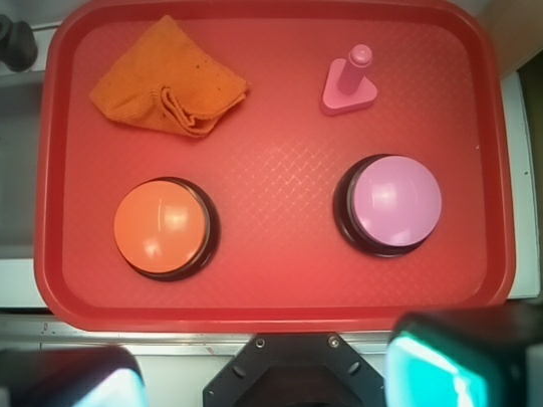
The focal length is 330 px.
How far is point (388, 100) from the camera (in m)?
0.30
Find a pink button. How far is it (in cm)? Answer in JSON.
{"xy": [396, 199], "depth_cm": 25.4}
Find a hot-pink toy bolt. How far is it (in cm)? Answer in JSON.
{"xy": [349, 81], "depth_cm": 26.5}
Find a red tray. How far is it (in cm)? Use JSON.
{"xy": [266, 306], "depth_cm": 28.5}
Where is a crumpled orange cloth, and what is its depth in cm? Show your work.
Location: (166, 77)
Opposite edges: (140, 127), (204, 51)
Apparent span = √((204 - 140)² + (127 - 51)²) = 99 px
Actual span ≈ 8.8 cm
Depth = focal length × actual span / apparent span = 330 × 8.8 / 99 = 29.3 cm
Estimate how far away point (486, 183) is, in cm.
28.9
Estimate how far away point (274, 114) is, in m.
0.29
